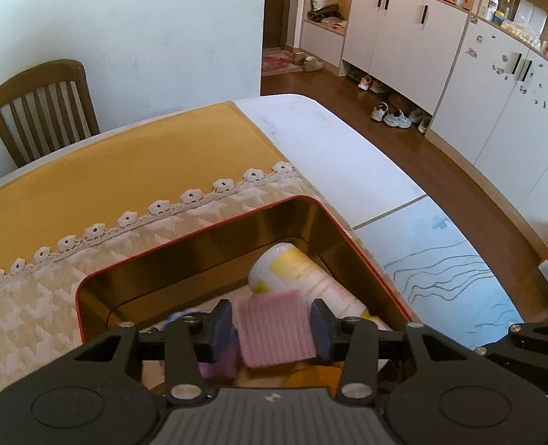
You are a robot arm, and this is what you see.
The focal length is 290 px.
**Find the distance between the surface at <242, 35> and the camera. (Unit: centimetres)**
The surface at <242, 35> sits about 95.2cm away.

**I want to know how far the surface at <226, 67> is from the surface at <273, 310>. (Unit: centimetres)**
Around 111.9cm.

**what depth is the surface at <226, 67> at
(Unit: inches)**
Depth: 40.5in.

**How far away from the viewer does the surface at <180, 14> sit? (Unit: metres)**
The depth is 0.771m.

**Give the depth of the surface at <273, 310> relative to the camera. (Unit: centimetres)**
Estimated at 14.9cm.

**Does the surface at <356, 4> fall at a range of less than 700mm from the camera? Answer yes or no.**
No.

